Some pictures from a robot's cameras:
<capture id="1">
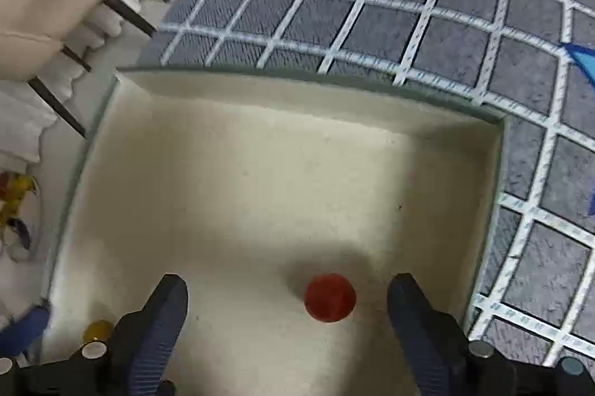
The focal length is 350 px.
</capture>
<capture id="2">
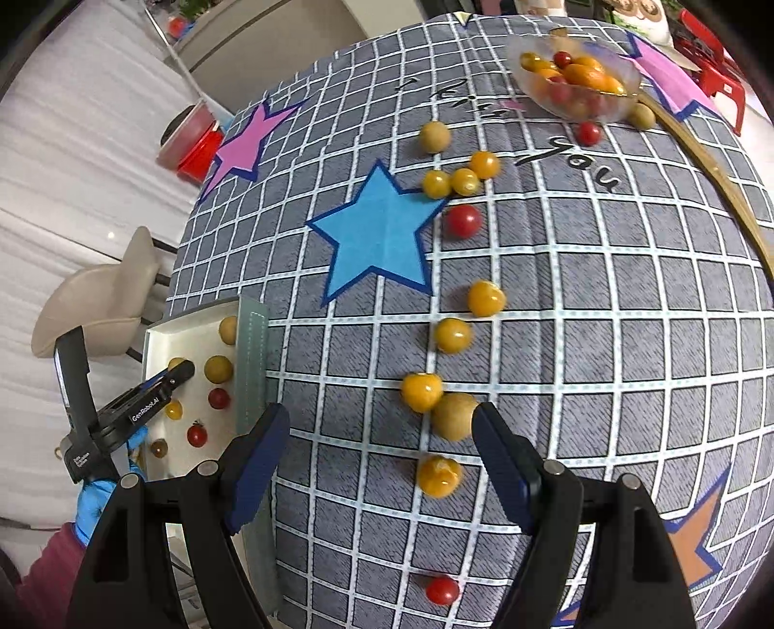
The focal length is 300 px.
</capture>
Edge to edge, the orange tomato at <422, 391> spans 2.4 centimeters.
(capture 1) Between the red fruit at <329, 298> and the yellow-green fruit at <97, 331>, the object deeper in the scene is the yellow-green fruit.
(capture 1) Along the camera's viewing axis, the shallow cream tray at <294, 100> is 15.6 centimeters out.
